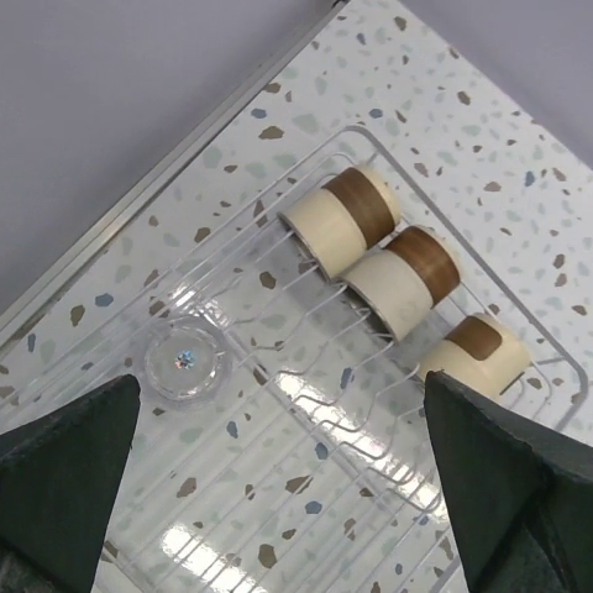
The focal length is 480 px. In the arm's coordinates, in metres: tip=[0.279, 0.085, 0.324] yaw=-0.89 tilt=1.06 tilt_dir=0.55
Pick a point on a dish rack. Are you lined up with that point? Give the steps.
Dish rack: pixel (289, 481)
Going straight down, the gripper lands at: (222, 392)
Gap right in the image ≈ 0.065 m
Gap up in the image ≈ -0.081 m
Image right, in the arm's axes = (cos(yaw), sin(yaw)) = (cos(-0.89), sin(-0.89)) = (0.629, -0.777)
Image up, in the arm's axes = (-sin(yaw), cos(yaw)) = (0.777, 0.629)
Move = gap right * image right + gap up * image up = 0.065 * (0.629, -0.777) + (-0.081) * (0.777, 0.629) = (-0.022, -0.101) m
New position = tip + move = (0.279, 0.085) + (-0.022, -0.101) = (0.257, -0.016) m
Distance to move = sqrt((-0.022)^2 + (-0.101)^2) = 0.103 m
Lined up (within 0.02 m)? 0.103 >= 0.02, so no
